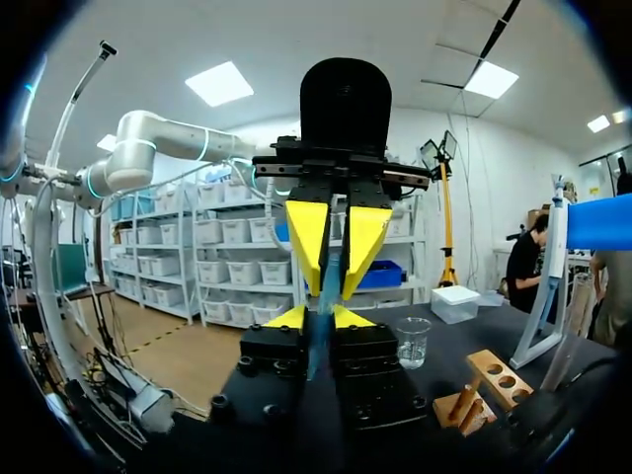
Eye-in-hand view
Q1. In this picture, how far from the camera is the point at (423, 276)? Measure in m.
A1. 1.738

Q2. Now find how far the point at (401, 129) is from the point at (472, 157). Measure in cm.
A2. 106.3

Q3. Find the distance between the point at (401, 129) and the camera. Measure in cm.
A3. 223.3

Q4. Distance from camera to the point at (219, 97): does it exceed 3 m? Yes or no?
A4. No

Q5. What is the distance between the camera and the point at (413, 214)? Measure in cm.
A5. 201.6

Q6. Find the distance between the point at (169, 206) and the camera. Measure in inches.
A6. 80.8

